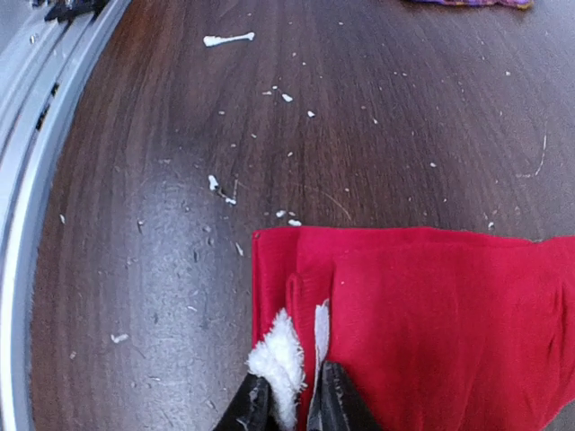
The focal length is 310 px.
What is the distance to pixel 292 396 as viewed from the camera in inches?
3.09

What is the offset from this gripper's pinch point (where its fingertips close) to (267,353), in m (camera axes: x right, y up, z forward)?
(-0.009, 0.012, -0.005)

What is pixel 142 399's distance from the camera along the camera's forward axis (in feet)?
0.297

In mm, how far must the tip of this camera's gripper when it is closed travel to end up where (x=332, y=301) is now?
29

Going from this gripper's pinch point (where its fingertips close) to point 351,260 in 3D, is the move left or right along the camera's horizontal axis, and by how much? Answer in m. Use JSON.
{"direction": "right", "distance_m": 0.020}

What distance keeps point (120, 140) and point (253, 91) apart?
0.072 metres

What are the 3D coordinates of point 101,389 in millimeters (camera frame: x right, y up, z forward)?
(-75, -70, 90)

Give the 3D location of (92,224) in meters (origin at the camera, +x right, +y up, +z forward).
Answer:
(-0.089, -0.005, 0.117)

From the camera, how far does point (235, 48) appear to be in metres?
0.160

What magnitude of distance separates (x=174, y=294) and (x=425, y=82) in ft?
0.552

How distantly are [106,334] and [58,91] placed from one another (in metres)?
0.159

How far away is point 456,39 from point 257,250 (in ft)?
0.675

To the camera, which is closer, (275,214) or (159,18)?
(275,214)

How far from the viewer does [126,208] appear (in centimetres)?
12.0

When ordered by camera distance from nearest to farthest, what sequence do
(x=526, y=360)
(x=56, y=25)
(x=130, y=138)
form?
1. (x=526, y=360)
2. (x=130, y=138)
3. (x=56, y=25)

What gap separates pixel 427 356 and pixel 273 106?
0.127 m

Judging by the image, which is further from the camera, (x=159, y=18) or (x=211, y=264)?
(x=159, y=18)

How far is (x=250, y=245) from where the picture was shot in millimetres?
115

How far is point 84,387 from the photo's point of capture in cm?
9.0

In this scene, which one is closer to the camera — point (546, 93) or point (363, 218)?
point (363, 218)

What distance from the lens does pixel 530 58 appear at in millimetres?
179

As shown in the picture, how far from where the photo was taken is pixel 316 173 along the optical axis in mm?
128

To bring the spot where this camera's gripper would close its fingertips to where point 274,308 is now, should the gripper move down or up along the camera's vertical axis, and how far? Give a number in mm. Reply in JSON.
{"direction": "up", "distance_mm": 23}

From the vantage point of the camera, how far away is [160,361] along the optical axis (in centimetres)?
9.7

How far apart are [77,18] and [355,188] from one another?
0.279m

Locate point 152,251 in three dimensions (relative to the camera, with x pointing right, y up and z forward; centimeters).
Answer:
(-5.6, -1.6, 11.3)

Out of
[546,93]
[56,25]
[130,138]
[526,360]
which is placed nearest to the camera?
[526,360]
